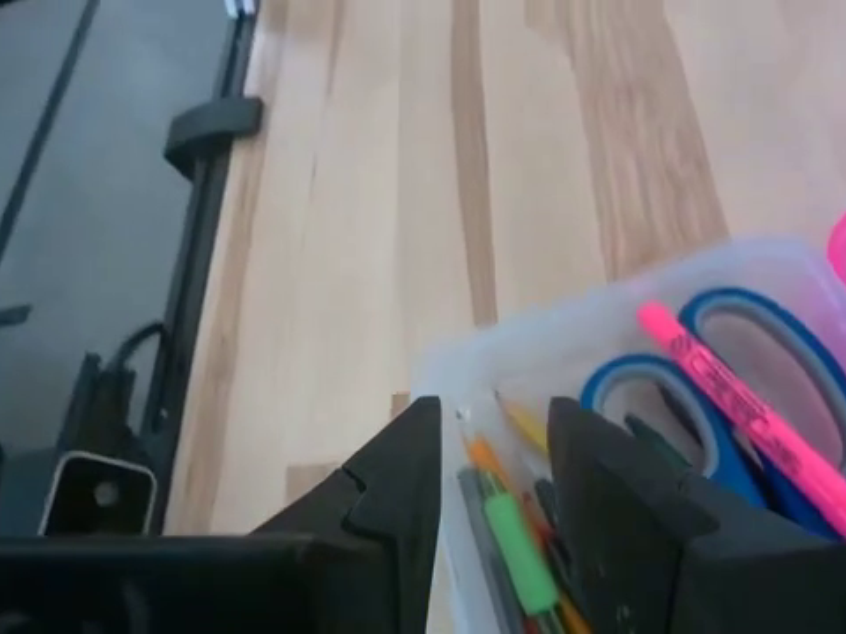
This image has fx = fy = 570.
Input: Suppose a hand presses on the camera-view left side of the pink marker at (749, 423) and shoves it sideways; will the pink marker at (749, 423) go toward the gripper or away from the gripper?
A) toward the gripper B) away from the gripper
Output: B) away from the gripper
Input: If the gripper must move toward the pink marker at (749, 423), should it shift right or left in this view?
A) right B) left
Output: A) right
